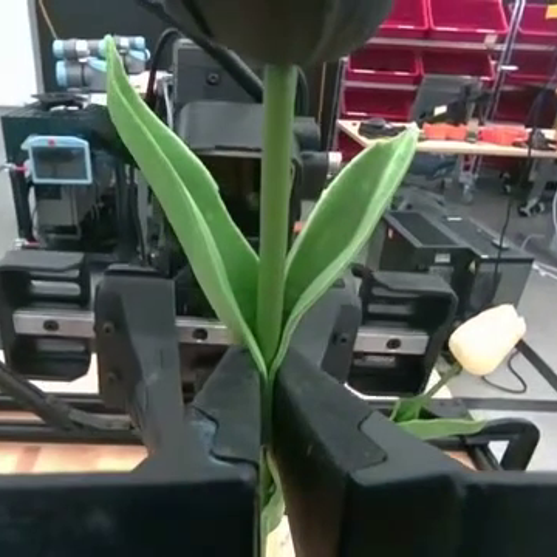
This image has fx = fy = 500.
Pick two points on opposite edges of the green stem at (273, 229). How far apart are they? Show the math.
Physical span ≈ 5.4 cm
Opposite edges: (268, 361), (281, 67)
Apparent span = √((281 - 268)² + (361 - 67)²) = 294 px
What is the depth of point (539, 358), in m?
2.33
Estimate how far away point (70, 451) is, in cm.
61.0
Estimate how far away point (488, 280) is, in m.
2.08
